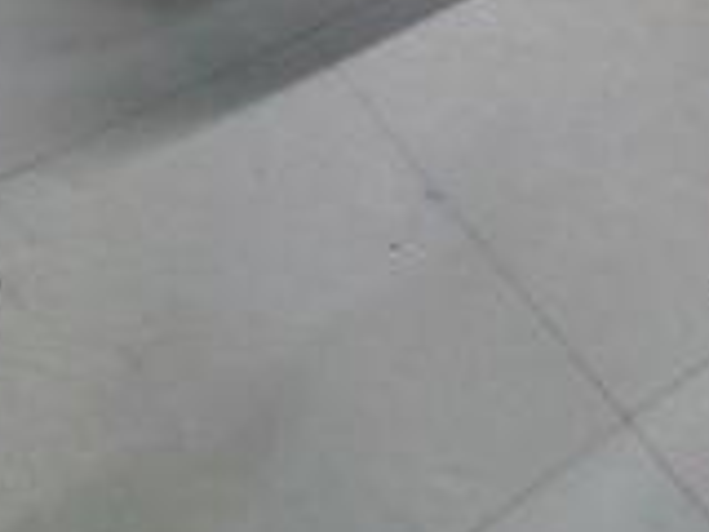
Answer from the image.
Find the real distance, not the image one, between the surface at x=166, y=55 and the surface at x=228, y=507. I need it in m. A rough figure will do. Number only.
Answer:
0.09
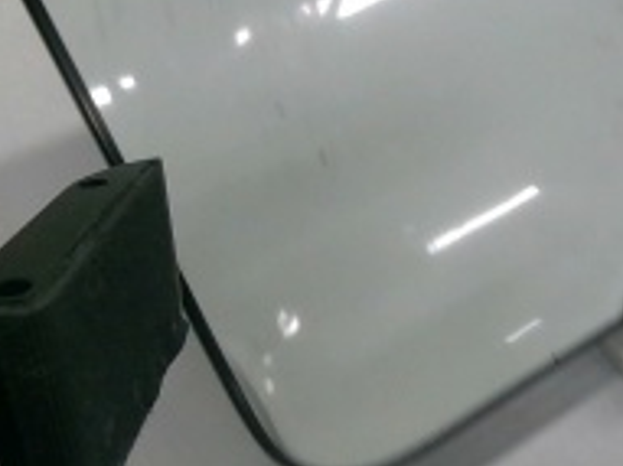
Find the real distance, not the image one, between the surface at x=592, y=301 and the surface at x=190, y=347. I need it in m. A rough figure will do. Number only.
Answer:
0.13
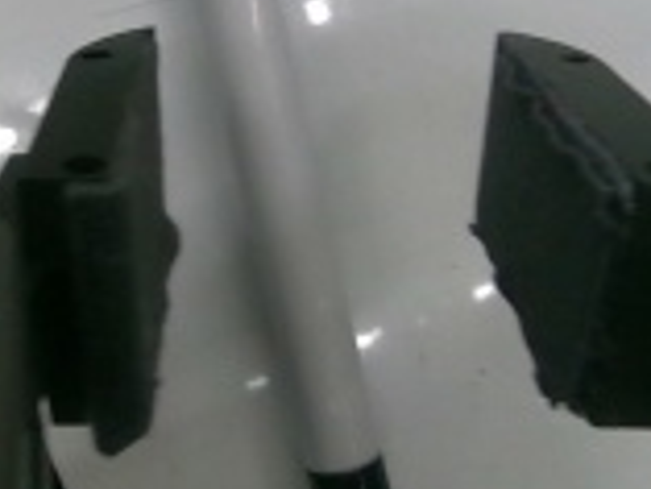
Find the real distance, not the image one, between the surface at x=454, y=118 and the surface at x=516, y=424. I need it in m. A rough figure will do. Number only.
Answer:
0.04
